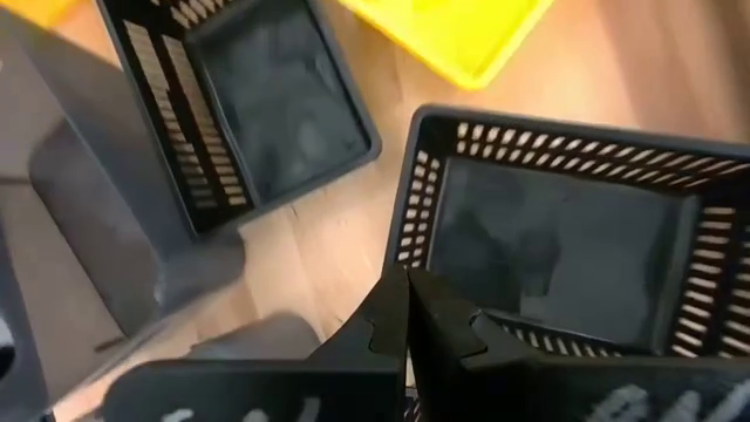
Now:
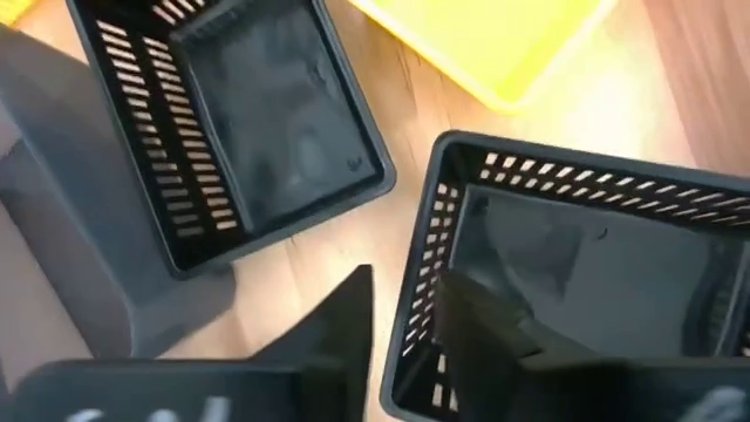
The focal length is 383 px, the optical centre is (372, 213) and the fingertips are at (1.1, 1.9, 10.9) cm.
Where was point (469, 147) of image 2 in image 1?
[443, 119]
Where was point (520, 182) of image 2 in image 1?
[492, 152]
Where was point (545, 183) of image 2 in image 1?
[513, 151]
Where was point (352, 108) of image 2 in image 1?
[345, 94]
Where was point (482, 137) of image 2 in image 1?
[452, 109]
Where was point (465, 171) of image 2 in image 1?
[445, 144]
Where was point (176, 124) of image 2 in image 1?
[193, 114]
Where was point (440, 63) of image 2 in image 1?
[416, 50]
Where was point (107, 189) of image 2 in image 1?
[134, 167]
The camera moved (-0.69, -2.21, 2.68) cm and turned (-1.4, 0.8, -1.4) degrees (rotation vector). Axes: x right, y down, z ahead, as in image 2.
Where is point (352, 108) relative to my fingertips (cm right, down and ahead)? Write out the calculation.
Same point in image 1: (345, 94)
Lens distortion: small
With the camera's turn undone = (345, 94) rotated by (1.4, -0.8, 1.4) degrees = (342, 83)
Parallax in y = 83 - 108 = -25 px
Pixels from centre = 83 - 213 = -130 px
Depth = (focal length * move down - pixels from centre * move ahead) / parallax = (383 * (-2.21) - (-130) * 2.68) / (-25) = (-846.43 - (-348.4)) / (-25) = -498.03 / (-25) = 19.9 cm
Right of the camera = (x - centre x) * depth / focal length = (352 - 372) * 19.9 / 383 = -1.0 cm
Down from the camera = (y - centre y) * depth / focal length = (108 - 213) * 19.9 / 383 = -5.5 cm
Offset = (right, down, depth) - fingertips = (-1.0, -5.5, 19.9) - (1.1, 1.9, 10.9) = (-2.1, -7.4, 9.0) cm
Between the fingers? no
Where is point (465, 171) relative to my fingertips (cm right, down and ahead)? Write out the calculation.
Same point in image 1: (445, 144)
Lens distortion: small
With the camera's turn undone = (445, 144) rotated by (1.4, -0.8, 1.4) degrees = (442, 136)
Parallax in y = 136 - 171 = -35 px
Pixels from centre = 136 - 213 = -77 px
Depth = (focal length * move down - pixels from centre * move ahead) / parallax = (383 * (-2.21) - (-77) * 2.68) / (-35) = (-846.43 - (-206.36)) / (-35) = -640.07 / (-35) = 18.3 cm
Right of the camera = (x - centre x) * depth / focal length = (465 - 372) * 18.3 / 383 = 4.4 cm
Down from the camera = (y - centre y) * depth / focal length = (171 - 213) * 18.3 / 383 = -2.0 cm
Offset = (right, down, depth) - fingertips = (4.4, -2.0, 18.3) - (1.1, 1.9, 10.9) = (3.3, -3.9, 7.4) cm
Between the fingers? no
